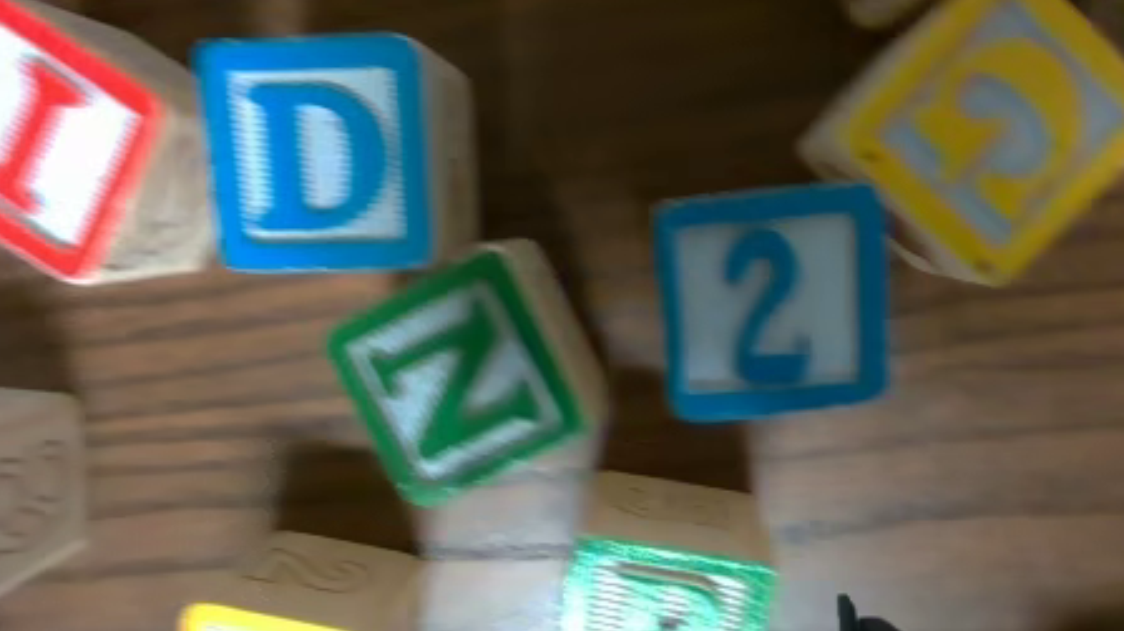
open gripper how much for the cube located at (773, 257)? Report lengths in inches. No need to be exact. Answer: roughly 1 in
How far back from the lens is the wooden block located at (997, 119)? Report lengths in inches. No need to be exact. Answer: roughly 4 in
